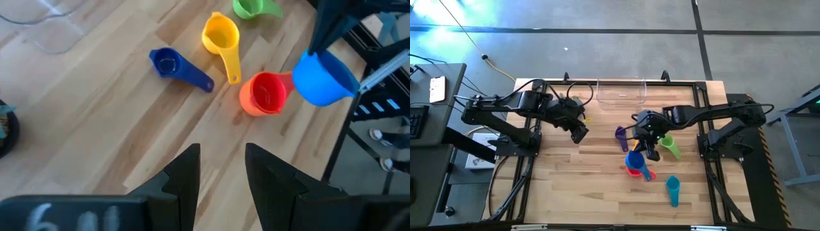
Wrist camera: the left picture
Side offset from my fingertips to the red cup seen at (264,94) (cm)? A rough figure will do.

That's 11 cm to the right.

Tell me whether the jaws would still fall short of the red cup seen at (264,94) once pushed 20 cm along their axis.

yes

